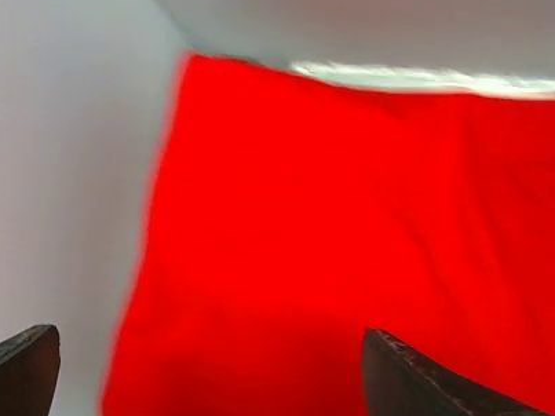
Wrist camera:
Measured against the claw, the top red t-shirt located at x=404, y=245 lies right.
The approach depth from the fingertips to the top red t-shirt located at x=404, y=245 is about 96 millimeters.
